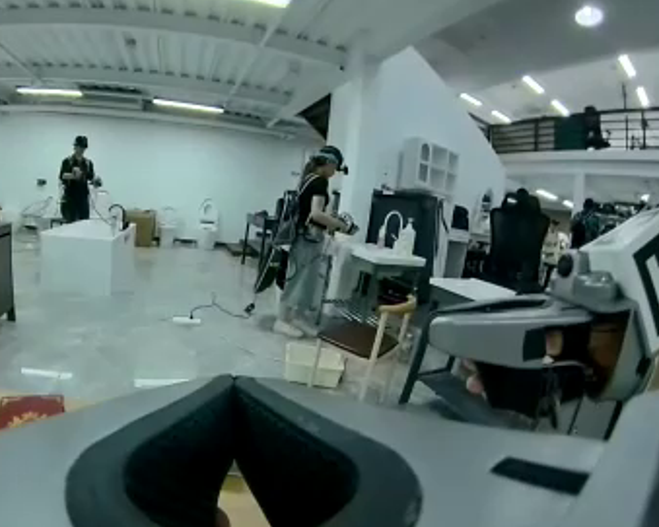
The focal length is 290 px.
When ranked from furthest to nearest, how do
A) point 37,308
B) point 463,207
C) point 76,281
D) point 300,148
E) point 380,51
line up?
1. point 300,148
2. point 463,207
3. point 380,51
4. point 76,281
5. point 37,308

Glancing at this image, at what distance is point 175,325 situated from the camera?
2102 millimetres

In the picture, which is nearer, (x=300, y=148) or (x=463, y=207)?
(x=463, y=207)

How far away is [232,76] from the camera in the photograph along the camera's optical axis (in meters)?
3.620

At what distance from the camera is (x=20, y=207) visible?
10.671 feet

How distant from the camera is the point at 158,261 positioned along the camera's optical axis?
3.733m

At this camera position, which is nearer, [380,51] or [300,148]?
[380,51]

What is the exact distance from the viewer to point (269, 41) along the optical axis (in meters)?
2.513

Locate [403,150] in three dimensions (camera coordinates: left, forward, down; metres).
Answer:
(-1.085, 4.087, -1.538)

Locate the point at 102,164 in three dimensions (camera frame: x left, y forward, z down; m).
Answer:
(3.923, 3.926, -1.778)

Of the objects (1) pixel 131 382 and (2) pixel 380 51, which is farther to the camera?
(2) pixel 380 51

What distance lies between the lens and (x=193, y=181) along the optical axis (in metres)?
4.799

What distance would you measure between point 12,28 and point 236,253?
4.770 metres

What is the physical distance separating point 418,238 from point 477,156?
3226 millimetres

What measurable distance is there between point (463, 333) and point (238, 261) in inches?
186.59

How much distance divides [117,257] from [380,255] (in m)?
2.425

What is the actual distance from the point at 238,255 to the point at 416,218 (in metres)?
3.364

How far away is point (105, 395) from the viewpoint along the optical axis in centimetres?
114.3

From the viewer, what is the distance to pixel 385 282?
2.801 metres

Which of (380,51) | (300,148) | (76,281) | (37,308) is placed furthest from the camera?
(300,148)

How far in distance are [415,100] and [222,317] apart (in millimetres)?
3893

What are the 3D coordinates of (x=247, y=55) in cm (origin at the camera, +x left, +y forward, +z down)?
(85.2, 303.8, -259.4)

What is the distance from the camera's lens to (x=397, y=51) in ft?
8.259
